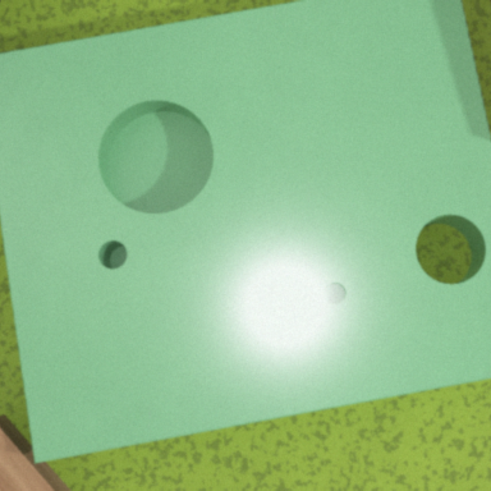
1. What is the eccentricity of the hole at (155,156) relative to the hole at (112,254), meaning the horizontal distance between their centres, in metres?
About 0.04 metres.
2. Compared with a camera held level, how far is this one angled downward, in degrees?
About 83 deg.
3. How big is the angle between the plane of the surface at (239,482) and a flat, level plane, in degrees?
About 0 deg.
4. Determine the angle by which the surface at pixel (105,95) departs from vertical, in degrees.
About 90 deg.
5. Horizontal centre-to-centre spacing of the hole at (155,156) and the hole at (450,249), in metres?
About 0.11 metres.
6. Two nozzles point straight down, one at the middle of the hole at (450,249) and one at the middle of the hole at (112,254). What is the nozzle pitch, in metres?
About 0.12 metres.
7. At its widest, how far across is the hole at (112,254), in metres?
About 0.01 metres.
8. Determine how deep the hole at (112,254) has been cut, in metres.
About 0.02 metres.
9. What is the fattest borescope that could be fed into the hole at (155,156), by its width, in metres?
About 0.04 metres.
